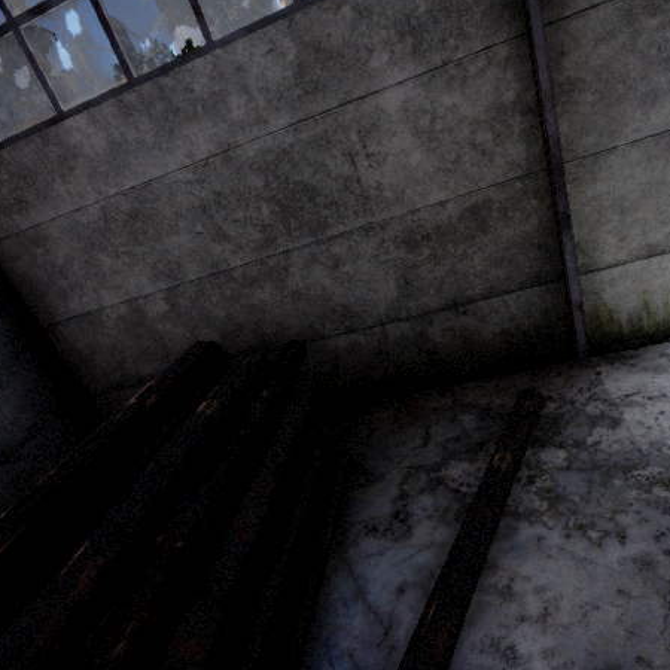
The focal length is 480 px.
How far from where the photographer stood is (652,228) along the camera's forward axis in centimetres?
538

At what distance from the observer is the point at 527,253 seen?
5.81 meters

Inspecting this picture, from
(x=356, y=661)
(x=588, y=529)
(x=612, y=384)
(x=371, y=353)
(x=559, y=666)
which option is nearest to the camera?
(x=559, y=666)

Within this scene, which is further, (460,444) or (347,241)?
(347,241)

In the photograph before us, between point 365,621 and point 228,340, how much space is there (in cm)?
455

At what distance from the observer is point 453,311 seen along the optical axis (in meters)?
6.32

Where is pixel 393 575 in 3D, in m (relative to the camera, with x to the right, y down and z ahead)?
(0.54, 2.18, 4.10)

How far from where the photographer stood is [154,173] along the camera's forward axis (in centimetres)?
647

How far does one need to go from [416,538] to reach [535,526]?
3.65 ft

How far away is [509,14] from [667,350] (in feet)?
13.9

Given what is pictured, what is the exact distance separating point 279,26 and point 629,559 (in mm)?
6154

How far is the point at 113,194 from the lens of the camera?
672 cm

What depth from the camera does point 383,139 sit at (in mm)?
5685

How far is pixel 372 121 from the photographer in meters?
5.64

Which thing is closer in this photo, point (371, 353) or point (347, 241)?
point (347, 241)

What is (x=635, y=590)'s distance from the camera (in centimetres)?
318

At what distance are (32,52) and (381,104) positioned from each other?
424 centimetres

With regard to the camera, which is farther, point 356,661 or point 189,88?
point 189,88

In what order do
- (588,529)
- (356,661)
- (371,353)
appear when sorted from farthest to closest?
(371,353) → (588,529) → (356,661)

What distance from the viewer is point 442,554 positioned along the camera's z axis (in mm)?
4112

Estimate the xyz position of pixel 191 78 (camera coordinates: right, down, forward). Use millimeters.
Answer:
(-1617, -2920, 5907)

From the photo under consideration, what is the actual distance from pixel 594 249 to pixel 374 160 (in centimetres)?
285

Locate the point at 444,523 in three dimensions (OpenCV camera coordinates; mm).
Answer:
(1079, 1848, 4445)
